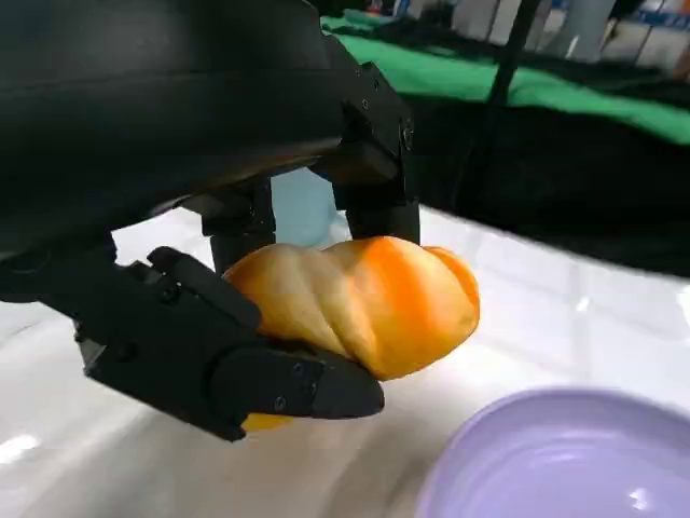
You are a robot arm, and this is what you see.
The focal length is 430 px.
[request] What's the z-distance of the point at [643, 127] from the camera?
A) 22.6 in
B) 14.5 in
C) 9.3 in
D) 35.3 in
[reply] A
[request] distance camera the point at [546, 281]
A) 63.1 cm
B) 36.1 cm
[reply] B
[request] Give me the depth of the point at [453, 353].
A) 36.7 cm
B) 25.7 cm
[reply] B
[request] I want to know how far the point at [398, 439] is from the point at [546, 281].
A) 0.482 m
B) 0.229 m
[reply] B
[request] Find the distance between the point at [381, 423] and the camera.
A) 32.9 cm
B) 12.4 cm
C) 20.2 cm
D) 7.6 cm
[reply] C
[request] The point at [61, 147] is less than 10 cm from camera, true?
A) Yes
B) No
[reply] A
